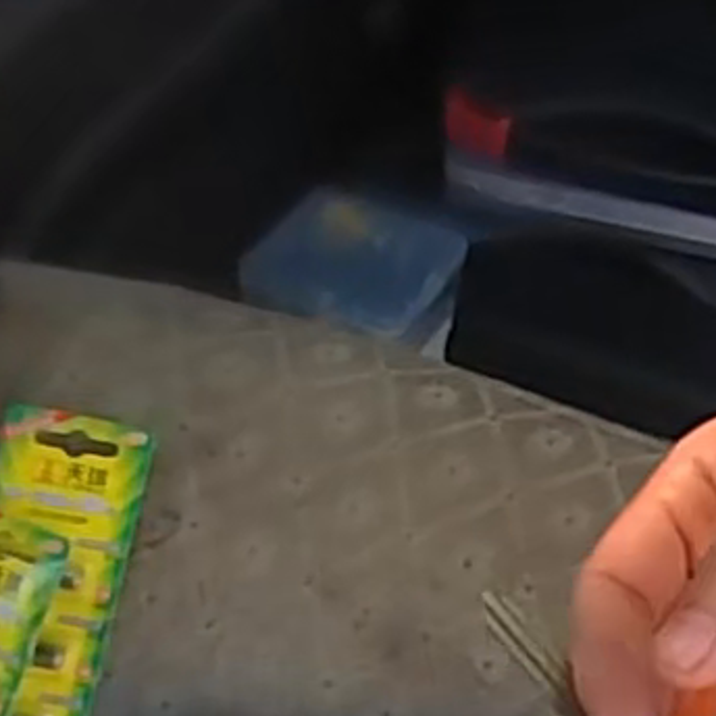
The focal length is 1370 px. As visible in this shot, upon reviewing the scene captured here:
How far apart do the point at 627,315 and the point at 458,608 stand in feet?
1.213

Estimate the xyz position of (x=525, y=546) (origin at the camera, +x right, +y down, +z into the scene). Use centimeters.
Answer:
(5.7, 6.4, 46.2)

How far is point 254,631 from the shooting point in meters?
0.455

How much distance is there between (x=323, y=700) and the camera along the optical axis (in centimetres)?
44.8

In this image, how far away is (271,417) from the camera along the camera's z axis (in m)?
0.485

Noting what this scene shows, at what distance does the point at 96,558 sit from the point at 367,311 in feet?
0.978

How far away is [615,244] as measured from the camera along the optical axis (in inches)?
30.93

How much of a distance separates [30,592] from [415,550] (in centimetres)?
12.5

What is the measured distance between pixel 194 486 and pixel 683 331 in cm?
38.8

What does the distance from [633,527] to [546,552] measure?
0.181 metres

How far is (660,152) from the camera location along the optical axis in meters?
0.735

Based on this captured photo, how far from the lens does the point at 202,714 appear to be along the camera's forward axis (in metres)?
0.449

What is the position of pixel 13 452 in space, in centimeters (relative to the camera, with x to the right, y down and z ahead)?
(-11.6, 3.2, 47.5)

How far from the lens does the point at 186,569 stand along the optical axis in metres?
0.464

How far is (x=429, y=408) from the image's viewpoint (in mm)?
491

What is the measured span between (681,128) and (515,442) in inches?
12.47

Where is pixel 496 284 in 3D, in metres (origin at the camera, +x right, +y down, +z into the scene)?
(0.081, -0.043, 0.795)

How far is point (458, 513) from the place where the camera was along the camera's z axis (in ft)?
1.532
